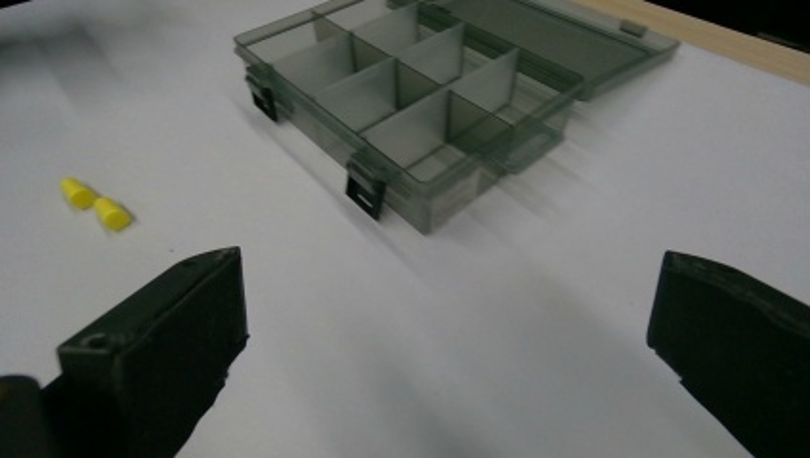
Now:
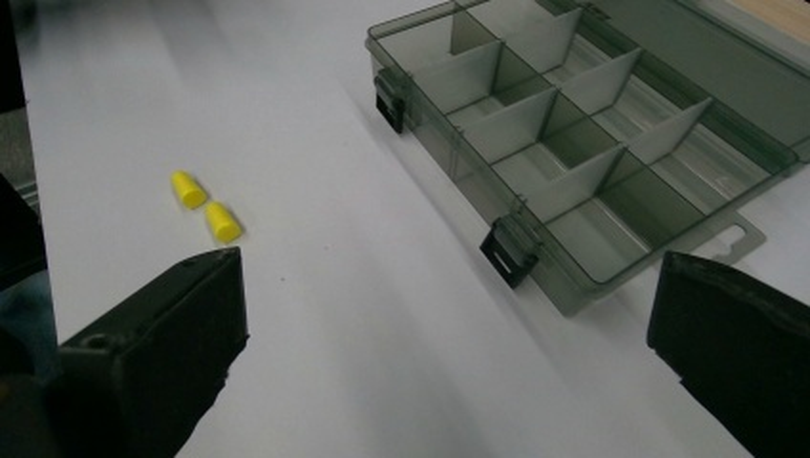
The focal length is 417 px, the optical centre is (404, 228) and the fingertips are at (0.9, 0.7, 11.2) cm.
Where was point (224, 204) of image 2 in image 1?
[115, 200]
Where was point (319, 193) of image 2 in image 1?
[206, 179]
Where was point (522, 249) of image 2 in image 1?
[369, 177]
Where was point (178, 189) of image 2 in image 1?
[66, 193]
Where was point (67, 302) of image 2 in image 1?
out of view
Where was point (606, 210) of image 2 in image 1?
[453, 149]
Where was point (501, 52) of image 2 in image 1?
[352, 41]
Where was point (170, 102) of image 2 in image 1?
[63, 127]
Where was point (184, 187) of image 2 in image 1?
[71, 190]
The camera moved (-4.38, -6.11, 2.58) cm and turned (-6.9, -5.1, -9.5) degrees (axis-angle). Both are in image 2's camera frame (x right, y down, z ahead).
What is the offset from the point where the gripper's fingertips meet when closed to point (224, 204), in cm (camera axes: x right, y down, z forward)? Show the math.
Match in image 1: (115, 200)
Lens distortion: small
Corrected for the turn = (115, 200) rotated by (6.9, 5.1, 9.5) degrees = (173, 109)
Shift in y = 109 - 204 = -95 px
Pixels from centre = 109 - 228 = -119 px
Depth = (focal length · move down - pixels from centre · move ahead) / shift = (417 · (-6.11) - (-119) · 2.58) / (-95) = (-2547.87 - (-307.02)) / (-95) = -2240.85 / (-95) = 23.6 cm
Right of the camera = (x - centre x) · depth / focal length = (224 - 404) · 23.6 / 417 = -10.2 cm
Down from the camera = (y - centre y) · depth / focal length = (204 - 228) · 23.6 / 417 = -1.4 cm
Offset = (right, down, depth) - fingertips = (-10.2, -1.4, 23.6) - (0.9, 0.7, 11.2) = (-11.1, -2.1, 12.4) cm
Between the fingers? no
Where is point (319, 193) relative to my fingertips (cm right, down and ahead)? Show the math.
Match in image 1: (206, 179)
Lens distortion: small
Corrected for the turn = (206, 179) rotated by (6.9, 5.1, 9.5) degrees = (260, 101)
Shift in y = 101 - 193 = -92 px
Pixels from centre = 101 - 228 = -127 px
Depth = (focal length · move down - pixels from centre · move ahead) / shift = (417 · (-6.11) - (-127) · 2.58) / (-92) = (-2547.87 - (-327.66)) / (-92) = -2220.21 / (-92) = 24.1 cm
Right of the camera = (x - centre x) · depth / focal length = (319 - 404) · 24.1 / 417 = -4.9 cm
Down from the camera = (y - centre y) · depth / focal length = (193 - 228) · 24.1 / 417 = -2.0 cm
Offset = (right, down, depth) - fingertips = (-4.9, -2.0, 24.1) - (0.9, 0.7, 11.2) = (-5.8, -2.7, 12.9) cm
Between the fingers? no
